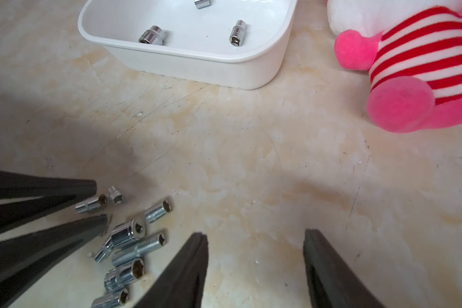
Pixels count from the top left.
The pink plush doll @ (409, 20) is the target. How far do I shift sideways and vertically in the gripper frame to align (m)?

0.123 m to the right / 0.091 m up

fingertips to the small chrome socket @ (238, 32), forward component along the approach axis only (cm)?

22.0 cm

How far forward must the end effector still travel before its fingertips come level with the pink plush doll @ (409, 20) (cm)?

11.7 cm

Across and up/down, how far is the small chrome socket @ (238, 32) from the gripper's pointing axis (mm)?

20 mm to the left / 81 mm up

